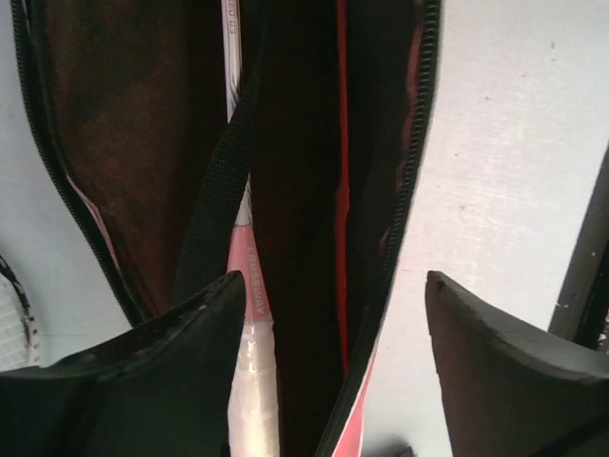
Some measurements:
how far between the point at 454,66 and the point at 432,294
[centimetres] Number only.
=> 18.8
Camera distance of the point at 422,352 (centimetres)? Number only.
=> 30.7
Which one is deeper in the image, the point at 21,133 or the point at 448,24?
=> point at 21,133
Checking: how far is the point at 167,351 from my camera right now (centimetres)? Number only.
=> 8.3
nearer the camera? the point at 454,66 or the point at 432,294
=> point at 432,294
